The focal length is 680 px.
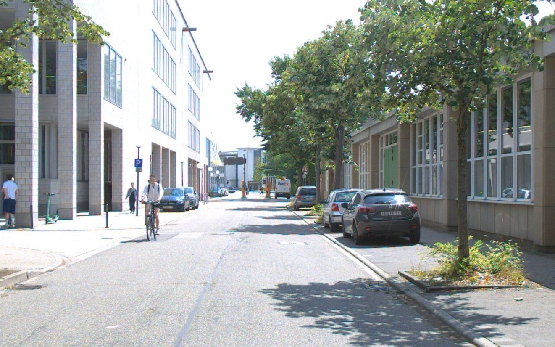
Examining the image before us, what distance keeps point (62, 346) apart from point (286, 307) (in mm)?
3106

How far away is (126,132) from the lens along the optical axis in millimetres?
42251

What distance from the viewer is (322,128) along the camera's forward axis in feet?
94.4

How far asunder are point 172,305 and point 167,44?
179 feet

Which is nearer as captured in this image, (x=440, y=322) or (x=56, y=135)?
(x=440, y=322)

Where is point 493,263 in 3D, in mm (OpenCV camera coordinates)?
(3649, 1440, 11431)

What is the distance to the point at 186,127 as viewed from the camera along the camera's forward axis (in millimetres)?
77938

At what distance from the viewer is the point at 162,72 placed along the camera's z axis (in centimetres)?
5932

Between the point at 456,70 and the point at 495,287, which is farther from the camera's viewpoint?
the point at 456,70

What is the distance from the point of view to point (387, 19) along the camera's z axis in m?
10.8

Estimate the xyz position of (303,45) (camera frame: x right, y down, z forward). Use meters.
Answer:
(1.16, -5.43, 30.27)

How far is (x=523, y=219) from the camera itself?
56.4 feet

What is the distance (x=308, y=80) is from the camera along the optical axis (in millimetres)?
28469

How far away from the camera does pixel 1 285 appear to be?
1075cm

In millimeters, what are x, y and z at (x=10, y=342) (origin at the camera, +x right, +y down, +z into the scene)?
(-2735, 1649, 6901)

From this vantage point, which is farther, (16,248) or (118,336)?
(16,248)

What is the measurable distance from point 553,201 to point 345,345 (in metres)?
10.0

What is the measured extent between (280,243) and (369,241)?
2.51m

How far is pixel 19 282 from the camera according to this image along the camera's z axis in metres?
11.5

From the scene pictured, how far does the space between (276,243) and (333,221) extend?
18.1 feet

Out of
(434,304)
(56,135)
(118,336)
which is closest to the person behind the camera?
(118,336)

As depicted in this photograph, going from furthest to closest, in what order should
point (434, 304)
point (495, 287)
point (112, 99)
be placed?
point (112, 99)
point (495, 287)
point (434, 304)

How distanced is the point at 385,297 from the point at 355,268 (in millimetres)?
3587
